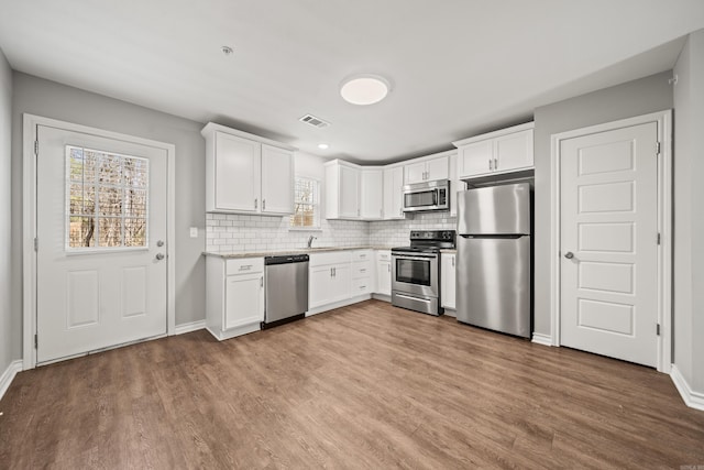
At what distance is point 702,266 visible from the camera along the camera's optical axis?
1854mm

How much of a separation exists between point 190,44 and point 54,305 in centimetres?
261

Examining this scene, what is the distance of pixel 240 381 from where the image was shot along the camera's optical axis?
2170 mm

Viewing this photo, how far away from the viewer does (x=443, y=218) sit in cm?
457

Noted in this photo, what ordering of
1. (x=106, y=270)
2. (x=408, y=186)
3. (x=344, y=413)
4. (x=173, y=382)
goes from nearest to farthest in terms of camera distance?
1. (x=344, y=413)
2. (x=173, y=382)
3. (x=106, y=270)
4. (x=408, y=186)

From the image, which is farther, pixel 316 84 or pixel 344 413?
pixel 316 84

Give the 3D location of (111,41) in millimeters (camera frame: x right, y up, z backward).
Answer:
(-1747, 1407, -1968)

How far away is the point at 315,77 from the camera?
2418 mm

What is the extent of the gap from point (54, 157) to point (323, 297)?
128 inches

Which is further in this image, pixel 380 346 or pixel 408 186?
pixel 408 186

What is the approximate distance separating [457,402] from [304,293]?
2371 millimetres

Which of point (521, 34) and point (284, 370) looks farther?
point (284, 370)

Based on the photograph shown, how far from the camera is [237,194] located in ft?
11.1

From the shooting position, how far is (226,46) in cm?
202

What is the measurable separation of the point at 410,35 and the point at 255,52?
117 cm

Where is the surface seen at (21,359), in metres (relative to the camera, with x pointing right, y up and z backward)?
(-2.84, -1.07, -2.32)

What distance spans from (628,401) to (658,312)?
99cm

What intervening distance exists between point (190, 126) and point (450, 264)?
3.86m

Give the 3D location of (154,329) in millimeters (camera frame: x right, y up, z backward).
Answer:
(-2208, -1058, -3027)

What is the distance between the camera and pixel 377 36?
75.5 inches

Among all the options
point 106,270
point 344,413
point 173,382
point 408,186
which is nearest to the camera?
point 344,413

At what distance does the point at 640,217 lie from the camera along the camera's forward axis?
2424 millimetres

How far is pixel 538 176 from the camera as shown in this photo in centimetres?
301
